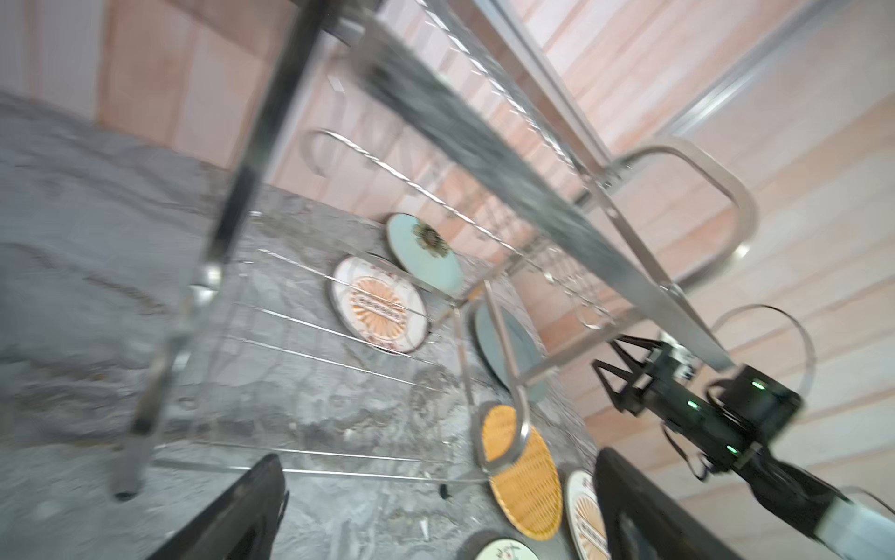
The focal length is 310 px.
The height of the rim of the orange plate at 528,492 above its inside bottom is 0.012 m.
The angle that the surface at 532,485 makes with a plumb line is 84 degrees.
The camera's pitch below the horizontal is 29 degrees.
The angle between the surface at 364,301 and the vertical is 89 degrees.
